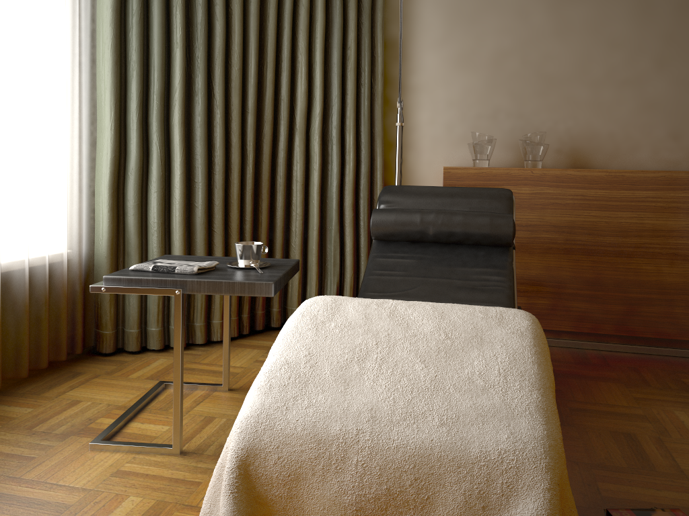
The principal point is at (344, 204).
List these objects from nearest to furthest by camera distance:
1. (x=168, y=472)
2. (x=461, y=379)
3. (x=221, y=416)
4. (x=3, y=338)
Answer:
(x=461, y=379) < (x=168, y=472) < (x=221, y=416) < (x=3, y=338)

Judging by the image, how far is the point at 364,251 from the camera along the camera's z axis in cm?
330

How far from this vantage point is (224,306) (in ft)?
7.40

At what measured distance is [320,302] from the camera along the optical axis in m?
1.51

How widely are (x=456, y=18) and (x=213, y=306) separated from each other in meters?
2.12

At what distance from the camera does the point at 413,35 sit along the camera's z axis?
352 centimetres

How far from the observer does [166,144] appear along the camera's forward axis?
2784 millimetres

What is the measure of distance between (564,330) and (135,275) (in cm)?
214

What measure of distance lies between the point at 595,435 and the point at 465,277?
26.6 inches

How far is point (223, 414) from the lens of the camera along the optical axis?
2.05 meters

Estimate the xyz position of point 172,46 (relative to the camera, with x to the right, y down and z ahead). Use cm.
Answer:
(-79, -73, 273)

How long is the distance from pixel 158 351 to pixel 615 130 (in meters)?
2.66

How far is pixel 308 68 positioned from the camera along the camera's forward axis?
3.21 m

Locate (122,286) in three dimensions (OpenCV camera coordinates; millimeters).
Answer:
(-650, 241, 1741)

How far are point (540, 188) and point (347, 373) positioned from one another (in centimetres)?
204

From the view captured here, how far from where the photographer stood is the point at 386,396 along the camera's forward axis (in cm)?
116

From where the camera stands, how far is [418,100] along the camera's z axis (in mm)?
3530

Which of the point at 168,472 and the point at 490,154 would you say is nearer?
the point at 168,472

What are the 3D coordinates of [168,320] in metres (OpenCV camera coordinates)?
(-0.83, 0.54, 2.79)

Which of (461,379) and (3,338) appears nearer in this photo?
(461,379)

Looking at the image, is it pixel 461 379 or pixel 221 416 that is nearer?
pixel 461 379

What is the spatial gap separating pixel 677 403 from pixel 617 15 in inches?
81.7

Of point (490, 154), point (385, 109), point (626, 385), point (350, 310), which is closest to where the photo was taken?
point (350, 310)
